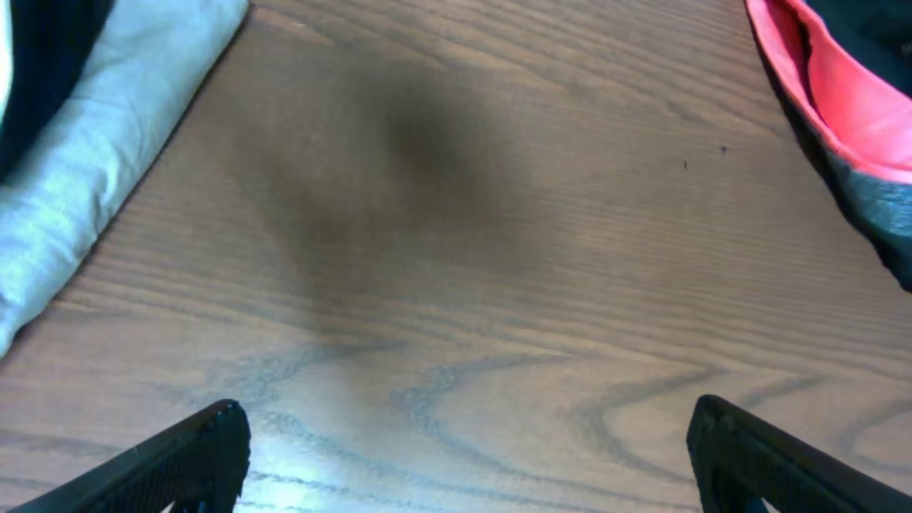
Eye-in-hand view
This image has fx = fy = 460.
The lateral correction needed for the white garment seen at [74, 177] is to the left.
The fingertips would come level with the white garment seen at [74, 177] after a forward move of 15 cm.
